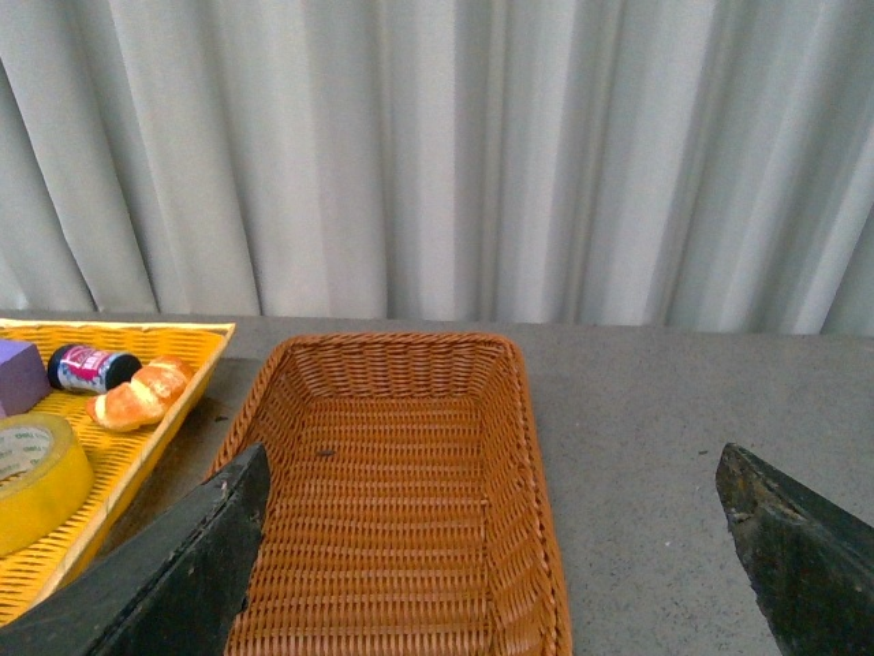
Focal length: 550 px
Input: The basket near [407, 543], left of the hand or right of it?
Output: Left.
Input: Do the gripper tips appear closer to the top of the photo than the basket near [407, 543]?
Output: Yes.
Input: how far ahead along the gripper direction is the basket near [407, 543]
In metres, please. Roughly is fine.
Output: Roughly 0.20 m.
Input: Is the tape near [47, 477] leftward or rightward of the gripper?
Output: Left.
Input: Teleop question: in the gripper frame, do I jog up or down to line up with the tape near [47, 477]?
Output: Down.
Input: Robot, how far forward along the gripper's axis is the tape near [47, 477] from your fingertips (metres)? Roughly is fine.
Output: Roughly 0.22 m.
